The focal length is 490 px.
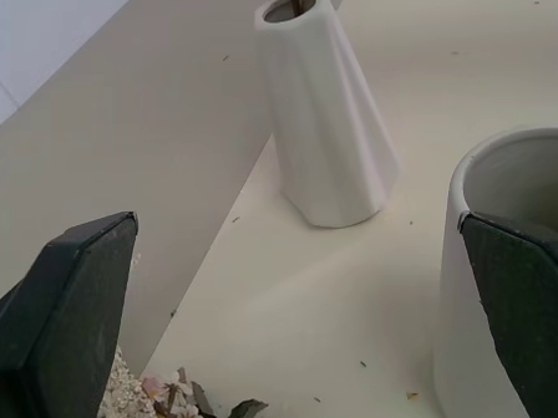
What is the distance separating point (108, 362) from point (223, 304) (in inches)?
9.56

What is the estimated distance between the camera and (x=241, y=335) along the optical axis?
0.998 ft

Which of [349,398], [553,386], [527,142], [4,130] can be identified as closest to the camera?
[553,386]

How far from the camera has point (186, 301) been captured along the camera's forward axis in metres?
0.336

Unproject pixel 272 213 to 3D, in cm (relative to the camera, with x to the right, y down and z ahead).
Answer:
(-0.5, 0.4, 36.7)

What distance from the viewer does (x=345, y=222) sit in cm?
33.2

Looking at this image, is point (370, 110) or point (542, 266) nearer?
point (542, 266)

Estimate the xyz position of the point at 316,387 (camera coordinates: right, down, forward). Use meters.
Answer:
(0.020, 0.096, 0.267)

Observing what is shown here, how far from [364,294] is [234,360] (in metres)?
0.086

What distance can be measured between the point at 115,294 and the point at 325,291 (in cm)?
22.9

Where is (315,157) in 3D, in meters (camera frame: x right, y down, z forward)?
(0.022, -0.031, 0.297)

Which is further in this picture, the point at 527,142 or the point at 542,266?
the point at 527,142

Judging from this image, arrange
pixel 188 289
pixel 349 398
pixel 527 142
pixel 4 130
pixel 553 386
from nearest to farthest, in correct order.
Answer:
pixel 553 386, pixel 527 142, pixel 349 398, pixel 188 289, pixel 4 130

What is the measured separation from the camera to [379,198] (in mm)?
331

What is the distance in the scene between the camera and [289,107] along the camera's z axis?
11.03 inches

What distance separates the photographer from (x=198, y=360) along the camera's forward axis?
0.300m

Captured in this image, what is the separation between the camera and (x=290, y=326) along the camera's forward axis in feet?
0.976

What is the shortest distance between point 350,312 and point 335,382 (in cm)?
4.3

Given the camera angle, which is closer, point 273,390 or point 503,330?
point 503,330

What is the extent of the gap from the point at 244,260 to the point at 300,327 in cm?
7.0

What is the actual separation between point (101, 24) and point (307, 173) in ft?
2.065

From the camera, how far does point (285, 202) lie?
1.216ft

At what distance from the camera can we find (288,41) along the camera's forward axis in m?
0.253
